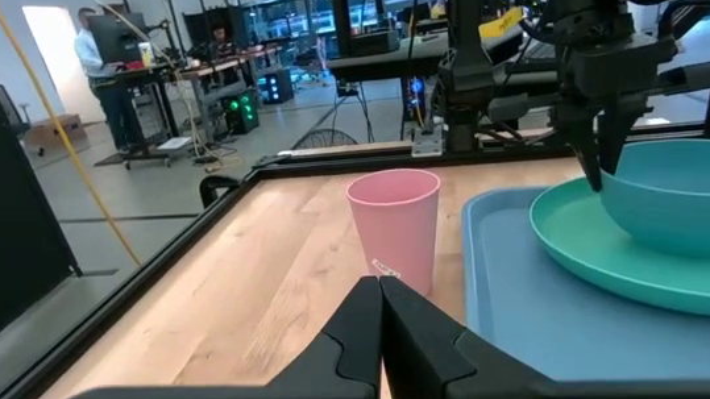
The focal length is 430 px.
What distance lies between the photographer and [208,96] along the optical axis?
4655 mm

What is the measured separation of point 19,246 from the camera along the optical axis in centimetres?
224.5

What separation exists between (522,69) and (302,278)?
0.831 m

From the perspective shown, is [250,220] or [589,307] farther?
[250,220]

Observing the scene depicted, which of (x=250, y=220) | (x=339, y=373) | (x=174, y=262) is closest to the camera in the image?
(x=339, y=373)

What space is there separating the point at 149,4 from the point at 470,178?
5157 mm

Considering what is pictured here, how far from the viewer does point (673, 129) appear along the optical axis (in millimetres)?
717

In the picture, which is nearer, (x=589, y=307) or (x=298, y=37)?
(x=589, y=307)

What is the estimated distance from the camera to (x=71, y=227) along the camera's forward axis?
3.302 m

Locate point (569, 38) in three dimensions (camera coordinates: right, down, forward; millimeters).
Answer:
(184, -138, 379)

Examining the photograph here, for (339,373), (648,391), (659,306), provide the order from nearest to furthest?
(648,391) < (339,373) < (659,306)

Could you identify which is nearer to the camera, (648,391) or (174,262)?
(648,391)

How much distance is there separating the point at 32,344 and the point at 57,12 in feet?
13.824

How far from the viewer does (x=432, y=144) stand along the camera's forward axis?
791 millimetres

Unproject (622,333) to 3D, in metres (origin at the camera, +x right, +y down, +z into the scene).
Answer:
(0.207, 0.104, 0.334)

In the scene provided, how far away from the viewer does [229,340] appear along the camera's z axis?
1.271 ft

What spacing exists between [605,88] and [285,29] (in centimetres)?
525.7

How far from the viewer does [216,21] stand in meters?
4.707

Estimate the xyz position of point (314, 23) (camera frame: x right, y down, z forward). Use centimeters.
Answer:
(-48.8, -207.0, 505.3)

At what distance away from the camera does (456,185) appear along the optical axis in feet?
2.168

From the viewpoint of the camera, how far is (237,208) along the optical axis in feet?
2.295

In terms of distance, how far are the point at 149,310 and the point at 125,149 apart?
4.942 m

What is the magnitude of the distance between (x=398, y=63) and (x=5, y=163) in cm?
223.3
